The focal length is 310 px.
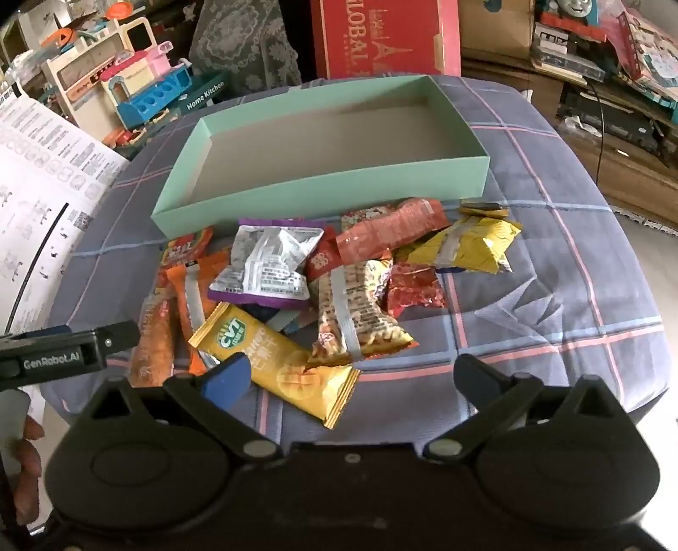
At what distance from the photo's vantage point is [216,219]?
32.5cm

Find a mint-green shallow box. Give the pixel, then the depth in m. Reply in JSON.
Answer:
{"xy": [321, 193], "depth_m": 0.314}

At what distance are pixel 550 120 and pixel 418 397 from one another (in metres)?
0.859

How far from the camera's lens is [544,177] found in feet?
1.140

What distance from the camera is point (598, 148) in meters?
0.650

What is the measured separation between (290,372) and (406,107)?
17.34 inches

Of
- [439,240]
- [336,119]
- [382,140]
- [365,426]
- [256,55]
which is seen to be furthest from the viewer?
[256,55]

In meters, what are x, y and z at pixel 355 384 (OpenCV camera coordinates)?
(0.003, 0.083, 0.239)

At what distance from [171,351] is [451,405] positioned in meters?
0.251

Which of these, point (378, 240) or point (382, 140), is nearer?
point (378, 240)

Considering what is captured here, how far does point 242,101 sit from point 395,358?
24.16 inches

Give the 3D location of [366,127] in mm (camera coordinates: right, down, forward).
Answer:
(22, -225, 431)

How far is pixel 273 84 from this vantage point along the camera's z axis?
0.960 m

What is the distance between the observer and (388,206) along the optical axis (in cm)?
33.4

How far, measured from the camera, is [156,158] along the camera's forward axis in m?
0.502

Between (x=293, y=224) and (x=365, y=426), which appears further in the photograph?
(x=293, y=224)

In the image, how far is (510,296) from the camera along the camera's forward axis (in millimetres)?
263

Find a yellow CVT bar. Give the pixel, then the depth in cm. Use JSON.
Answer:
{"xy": [279, 364], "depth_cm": 23.6}

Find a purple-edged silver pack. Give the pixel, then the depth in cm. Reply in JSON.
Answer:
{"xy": [266, 266], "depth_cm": 24.7}

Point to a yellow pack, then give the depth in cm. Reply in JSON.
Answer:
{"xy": [470, 246], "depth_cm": 22.8}

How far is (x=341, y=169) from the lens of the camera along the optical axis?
1.247 ft

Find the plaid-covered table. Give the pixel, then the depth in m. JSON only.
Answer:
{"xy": [571, 296], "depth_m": 0.252}
